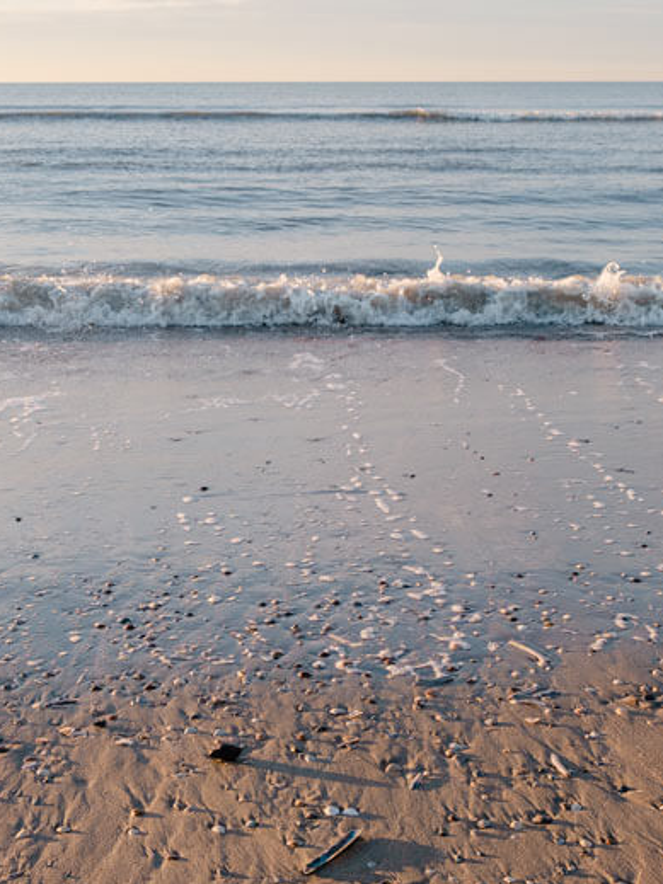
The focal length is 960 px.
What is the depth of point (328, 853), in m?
3.176
